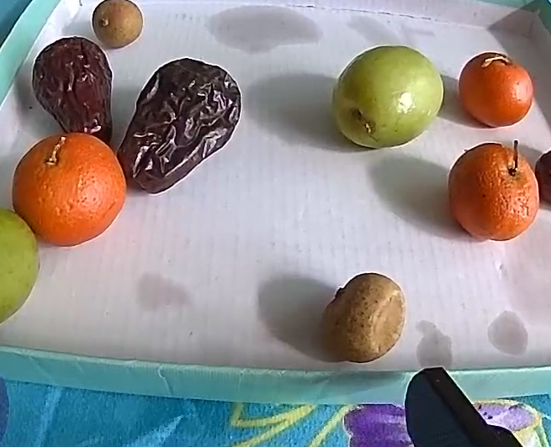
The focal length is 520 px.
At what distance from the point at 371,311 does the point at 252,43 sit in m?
0.159

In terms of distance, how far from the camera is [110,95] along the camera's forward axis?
0.641 feet

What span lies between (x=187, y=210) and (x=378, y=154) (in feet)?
0.263

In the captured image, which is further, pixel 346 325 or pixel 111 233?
pixel 111 233

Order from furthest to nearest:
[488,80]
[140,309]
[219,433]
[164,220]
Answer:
[488,80] → [164,220] → [140,309] → [219,433]

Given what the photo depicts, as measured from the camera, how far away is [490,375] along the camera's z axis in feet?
0.418

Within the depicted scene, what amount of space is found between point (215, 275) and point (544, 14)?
0.253 meters

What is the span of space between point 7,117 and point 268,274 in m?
0.129

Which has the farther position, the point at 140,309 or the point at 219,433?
the point at 140,309

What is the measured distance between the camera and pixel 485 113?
0.211 metres

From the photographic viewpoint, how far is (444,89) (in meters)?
0.236

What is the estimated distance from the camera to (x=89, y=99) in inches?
7.24

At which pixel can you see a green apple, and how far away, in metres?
[387,94], 0.178 metres

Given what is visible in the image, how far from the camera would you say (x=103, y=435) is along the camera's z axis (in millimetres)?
129

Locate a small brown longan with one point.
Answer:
[362, 306]

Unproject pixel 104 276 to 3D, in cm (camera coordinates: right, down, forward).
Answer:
(-5.5, 1.7, 16.0)

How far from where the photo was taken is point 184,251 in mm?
169

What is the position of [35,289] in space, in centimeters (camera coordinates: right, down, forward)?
(-7.7, 2.2, 15.4)

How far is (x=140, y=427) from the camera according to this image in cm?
13.3
